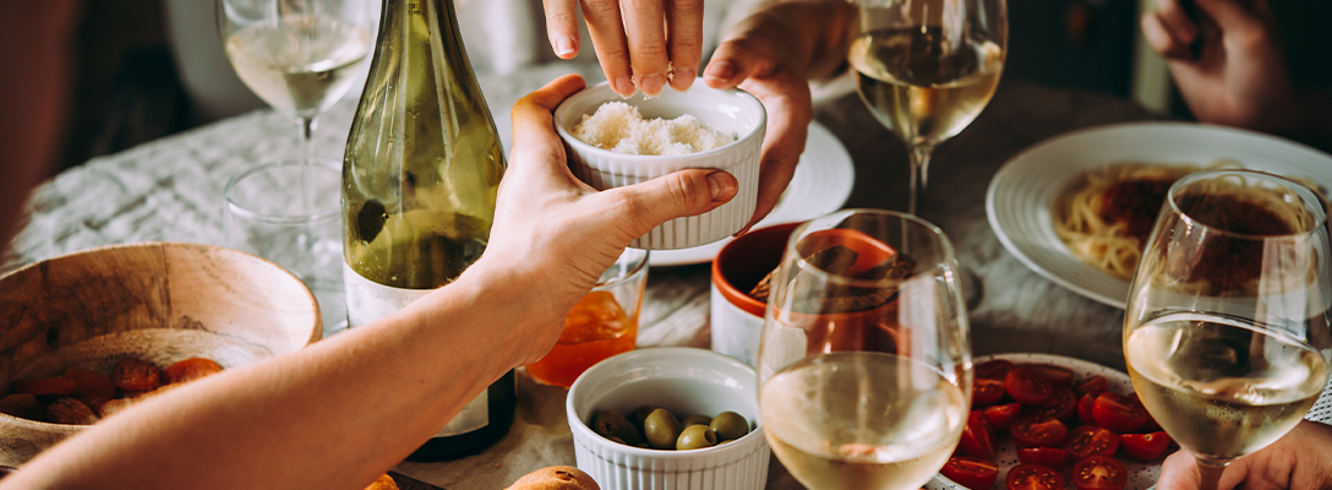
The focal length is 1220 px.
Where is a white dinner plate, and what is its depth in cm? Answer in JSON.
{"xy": [797, 200], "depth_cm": 77.5}
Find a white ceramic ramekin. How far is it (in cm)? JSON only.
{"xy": [647, 168], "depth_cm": 48.2}
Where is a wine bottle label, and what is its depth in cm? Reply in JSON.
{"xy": [385, 305], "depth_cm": 52.1}
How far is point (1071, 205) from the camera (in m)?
0.790
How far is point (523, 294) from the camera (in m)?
0.471
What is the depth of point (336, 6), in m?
0.737
